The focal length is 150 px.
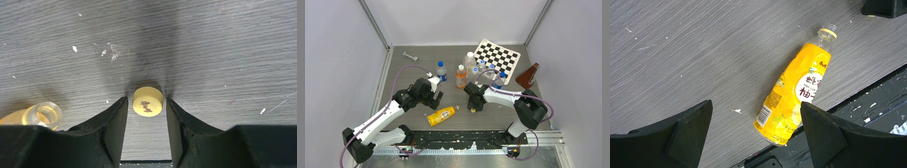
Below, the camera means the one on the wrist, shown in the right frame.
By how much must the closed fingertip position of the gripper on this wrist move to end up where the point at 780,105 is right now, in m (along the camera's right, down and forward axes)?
(0.038, 0.016, 0.095)

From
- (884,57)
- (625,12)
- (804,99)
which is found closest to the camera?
(804,99)

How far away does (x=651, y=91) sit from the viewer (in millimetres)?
292

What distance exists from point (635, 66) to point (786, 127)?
29.8 cm

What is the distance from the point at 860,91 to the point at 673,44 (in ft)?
1.217

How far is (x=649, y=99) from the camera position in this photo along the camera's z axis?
0.294m

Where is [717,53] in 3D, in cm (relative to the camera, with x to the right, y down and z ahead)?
(-7.6, -5.7, 27.9)

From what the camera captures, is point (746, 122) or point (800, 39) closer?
point (800, 39)

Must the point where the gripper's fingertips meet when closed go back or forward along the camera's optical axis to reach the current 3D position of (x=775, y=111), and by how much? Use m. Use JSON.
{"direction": "forward", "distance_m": 0.094}

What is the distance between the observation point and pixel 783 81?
0.249 m

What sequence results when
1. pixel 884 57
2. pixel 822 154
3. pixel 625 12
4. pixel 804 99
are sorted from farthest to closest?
pixel 884 57 → pixel 625 12 → pixel 804 99 → pixel 822 154

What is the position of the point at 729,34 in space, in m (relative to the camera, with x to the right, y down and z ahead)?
(-0.052, -0.090, 0.273)

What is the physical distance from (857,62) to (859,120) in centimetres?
12.1

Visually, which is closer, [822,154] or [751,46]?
[822,154]

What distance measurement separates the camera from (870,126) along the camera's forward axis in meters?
0.310

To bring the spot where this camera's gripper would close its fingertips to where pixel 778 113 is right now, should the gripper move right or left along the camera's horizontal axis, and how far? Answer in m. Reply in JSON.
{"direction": "right", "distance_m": 0.035}

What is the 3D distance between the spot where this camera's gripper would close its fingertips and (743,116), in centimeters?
16.5

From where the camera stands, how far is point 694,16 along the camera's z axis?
0.266 metres

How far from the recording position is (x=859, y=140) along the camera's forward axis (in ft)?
0.206

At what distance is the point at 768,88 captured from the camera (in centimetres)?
29.5

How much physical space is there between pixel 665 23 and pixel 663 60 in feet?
0.217

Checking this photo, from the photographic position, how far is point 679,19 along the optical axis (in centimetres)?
26.6

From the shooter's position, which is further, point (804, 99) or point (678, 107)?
point (678, 107)

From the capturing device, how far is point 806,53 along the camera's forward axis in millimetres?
241

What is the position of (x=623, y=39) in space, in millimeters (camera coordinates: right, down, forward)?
(-243, -81, 271)

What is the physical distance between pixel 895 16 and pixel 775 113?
0.688 ft

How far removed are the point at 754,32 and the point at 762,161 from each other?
0.876ft
